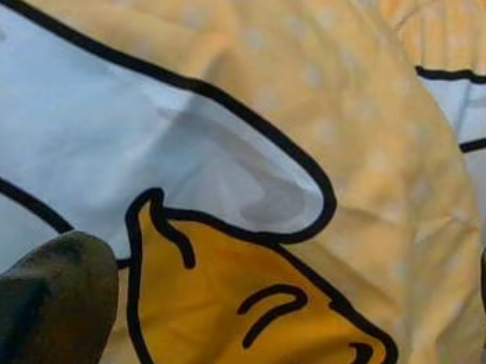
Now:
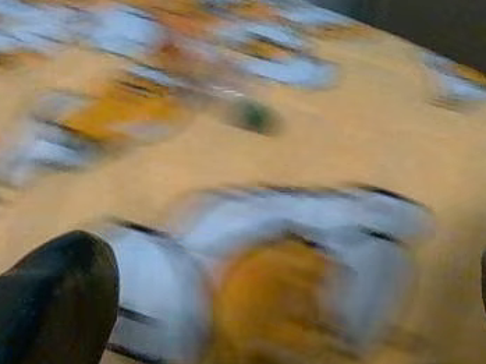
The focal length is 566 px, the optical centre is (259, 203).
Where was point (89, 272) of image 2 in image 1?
on the gripper
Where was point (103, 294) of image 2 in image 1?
on the gripper
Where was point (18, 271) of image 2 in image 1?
on the gripper
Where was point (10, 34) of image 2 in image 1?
out of view
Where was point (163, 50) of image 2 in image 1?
out of view
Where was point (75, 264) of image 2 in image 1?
on the gripper
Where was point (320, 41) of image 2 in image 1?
out of view
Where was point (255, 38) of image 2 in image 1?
out of view
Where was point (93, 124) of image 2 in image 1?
out of view
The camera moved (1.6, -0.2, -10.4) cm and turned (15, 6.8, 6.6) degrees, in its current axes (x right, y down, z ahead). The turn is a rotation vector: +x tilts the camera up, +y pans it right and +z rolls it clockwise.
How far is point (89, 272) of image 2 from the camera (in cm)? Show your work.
In image 1: it moves with the camera, so can't triangulate
Depth ≈ 9.0 cm
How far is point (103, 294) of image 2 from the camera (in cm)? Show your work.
In image 1: it moves with the camera, so can't triangulate
Depth ≈ 9.8 cm
